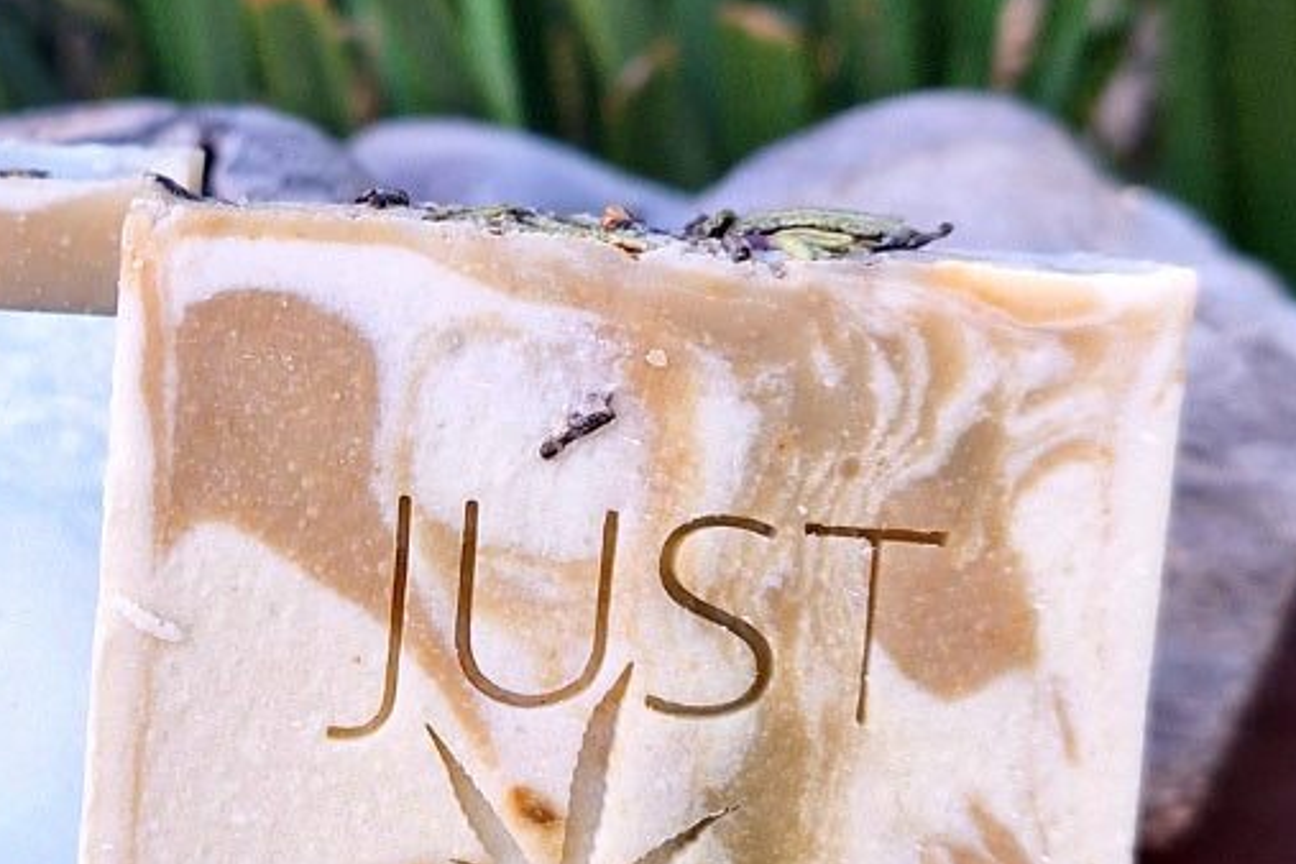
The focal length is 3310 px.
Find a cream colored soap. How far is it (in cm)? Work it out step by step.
Location: (614, 727)
Opposite edges: (93, 742), (1136, 701)
Size in the image = sqrt((1136 - 93)^2 + (742 - 701)^2) = 1044 px
Actual size: about 7.5 cm
Distance from the camera = focal length * actual size / size in the image = 3310 * 7.5 / 1044 = 23.8 cm
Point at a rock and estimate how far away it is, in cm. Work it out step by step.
Location: (1233, 415)
Opposite edges: (936, 100), (1294, 596)
Size in the image = sqrt((1294 - 936)^2 + (596 - 100)^2) = 612 px
Actual size: about 6.1 cm
Distance from the camera = focal length * actual size / size in the image = 3310 * 6.1 / 612 = 33.0 cm
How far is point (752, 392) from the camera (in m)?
0.235
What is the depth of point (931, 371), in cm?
23.4
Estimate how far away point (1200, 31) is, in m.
0.416
